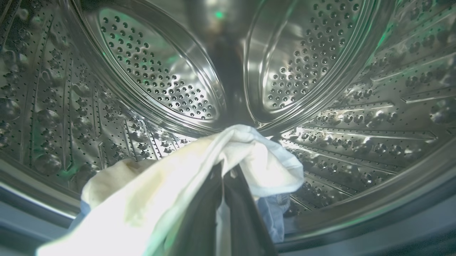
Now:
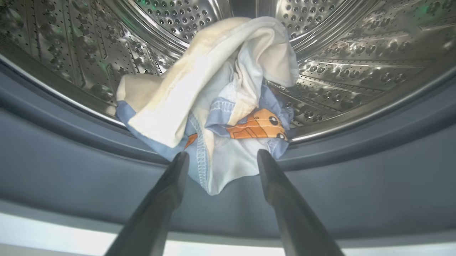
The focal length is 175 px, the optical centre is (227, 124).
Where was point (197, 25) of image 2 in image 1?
[193, 100]
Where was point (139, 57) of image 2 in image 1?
[134, 132]
